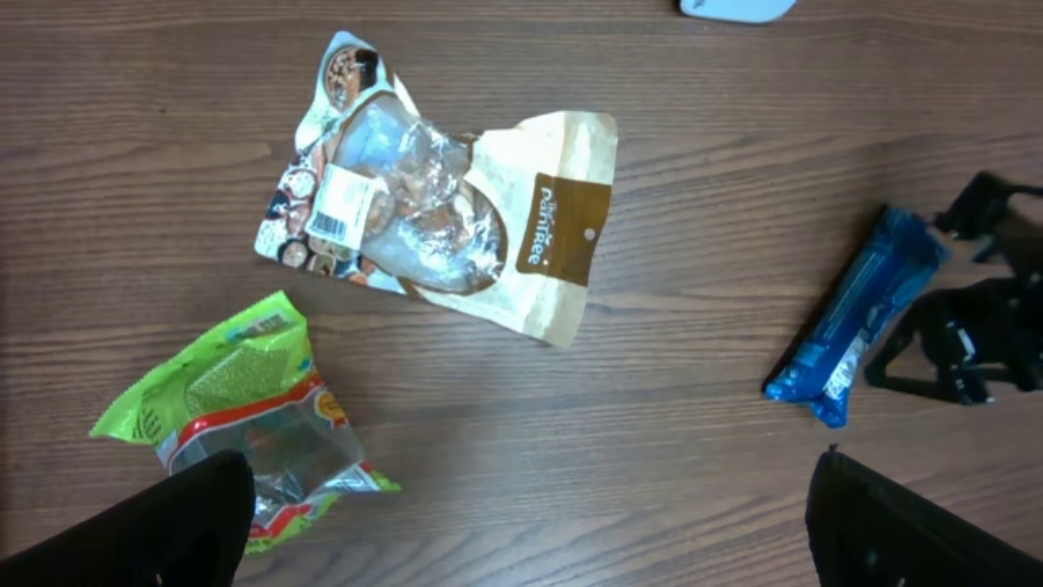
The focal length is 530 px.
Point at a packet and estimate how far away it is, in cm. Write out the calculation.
Position in the image: (903, 253)
Edges: (807, 402), (927, 227)
Size in the image = sqrt((927 - 807)^2 + (402 - 227)^2) = 212 px
Physical size ≈ 17.2 cm
Distance from the camera = focal length * physical size / size in the image = 530 * 17.2 / 212 = 43.0 cm
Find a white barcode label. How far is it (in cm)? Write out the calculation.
Position in the image: (349, 188)
Edges: (332, 242), (355, 172)
Size in the image = sqrt((355 - 332)^2 + (242 - 172)^2) = 74 px
Physical size ≈ 4.8 cm
Distance from the camera = focal length * physical size / size in the image = 530 * 4.8 / 74 = 34.4 cm
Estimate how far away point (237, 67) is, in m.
0.367
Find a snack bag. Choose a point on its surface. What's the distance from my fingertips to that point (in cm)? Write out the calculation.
Where the fingertips would meet: at (519, 482), depth ≈ 9.5 cm
Snack bag: at (421, 212), depth ≈ 35.2 cm
Ahead = object depth - fingertip depth = 35.2 - 9.5 = 25.7 cm
Right of the fingertips ≈ -6.8 cm
Down from the fingertips ≈ -8.8 cm
Distance = sqrt(ahead^2 + right^2 + down^2) = sqrt(25.7^2 + (-6.8)^2 + (-8.8)^2) = 28.0 cm
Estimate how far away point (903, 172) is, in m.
0.441
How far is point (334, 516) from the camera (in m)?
0.362
